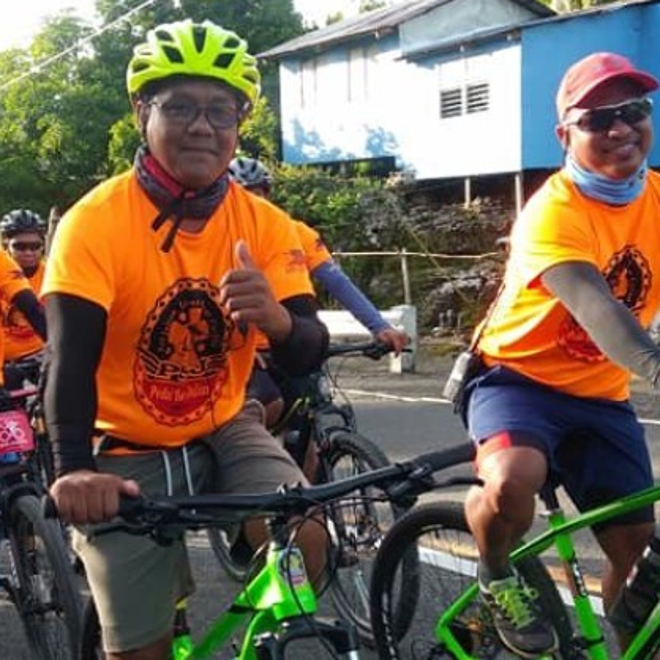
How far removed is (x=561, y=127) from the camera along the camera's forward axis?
381 centimetres

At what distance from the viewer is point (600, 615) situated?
17.4 feet

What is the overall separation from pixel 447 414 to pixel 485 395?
841 centimetres

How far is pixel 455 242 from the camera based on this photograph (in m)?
25.7

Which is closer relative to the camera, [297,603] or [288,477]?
[297,603]

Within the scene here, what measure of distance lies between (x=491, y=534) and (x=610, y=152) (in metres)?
1.17

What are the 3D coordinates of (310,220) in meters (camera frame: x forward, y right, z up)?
(27.37, -0.43, 2.36)

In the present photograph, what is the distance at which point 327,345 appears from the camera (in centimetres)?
313

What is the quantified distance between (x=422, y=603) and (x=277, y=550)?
73.6 inches

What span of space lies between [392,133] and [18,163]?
479 inches

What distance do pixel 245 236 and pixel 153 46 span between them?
1.71 feet

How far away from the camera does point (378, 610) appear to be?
4395 mm

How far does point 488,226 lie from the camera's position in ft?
85.0

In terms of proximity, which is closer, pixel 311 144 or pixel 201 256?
pixel 201 256

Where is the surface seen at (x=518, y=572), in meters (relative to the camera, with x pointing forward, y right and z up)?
(3.75, 0.57, -0.73)

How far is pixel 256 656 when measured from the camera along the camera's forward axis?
2.52 metres

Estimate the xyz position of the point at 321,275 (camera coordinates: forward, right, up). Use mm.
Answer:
(6533, -45, 280)

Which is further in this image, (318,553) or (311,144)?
(311,144)

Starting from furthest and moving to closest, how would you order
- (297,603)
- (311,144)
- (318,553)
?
(311,144)
(318,553)
(297,603)

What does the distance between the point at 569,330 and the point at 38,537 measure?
227 centimetres

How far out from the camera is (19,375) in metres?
6.42

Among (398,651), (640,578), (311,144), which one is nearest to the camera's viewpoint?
(640,578)

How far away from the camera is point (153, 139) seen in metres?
3.02
